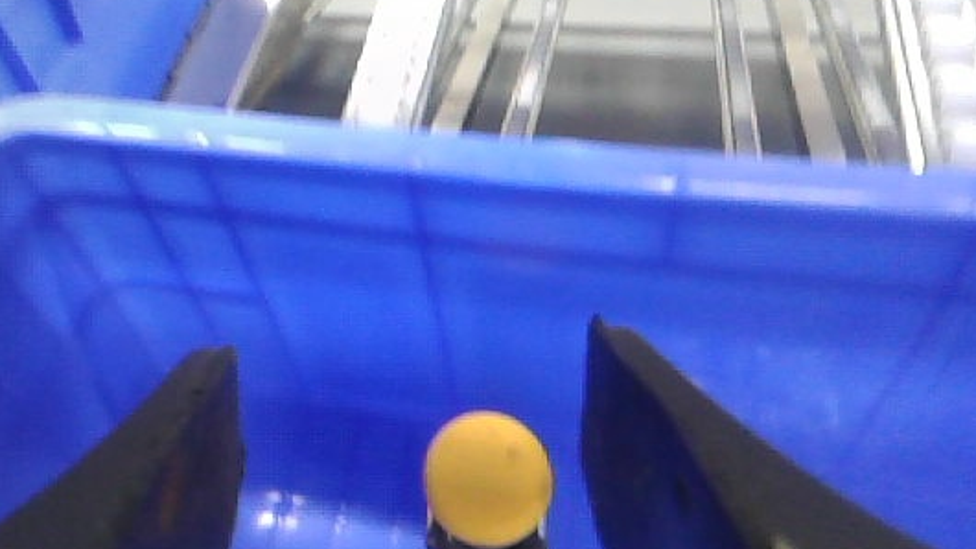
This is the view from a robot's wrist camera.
In this image, is the yellow button at (490, 474) less than 0.093 m from the tips of the fingers? (Y/N) -> N
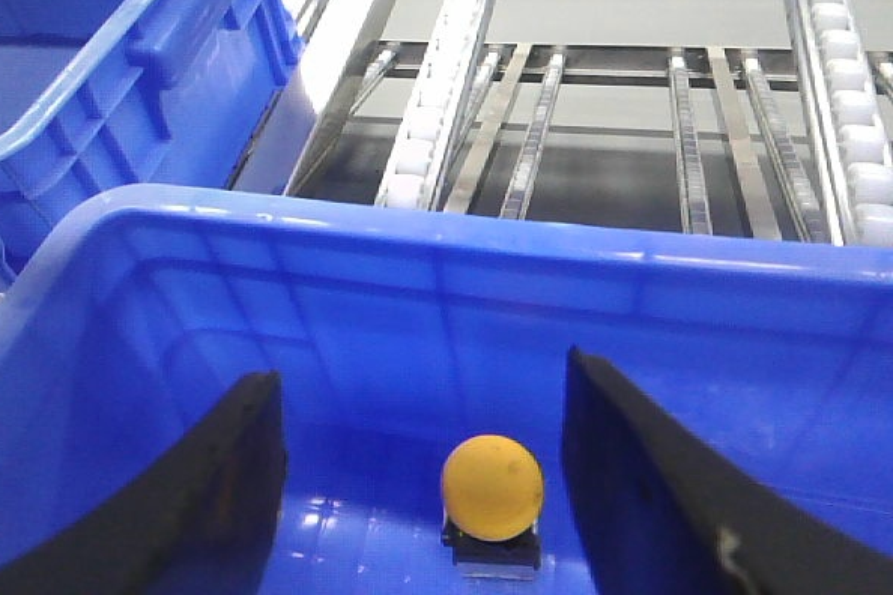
In this image, is the yellow button at (493, 489) less than 0.3 m from the tips of the fingers? (Y/N) -> Y
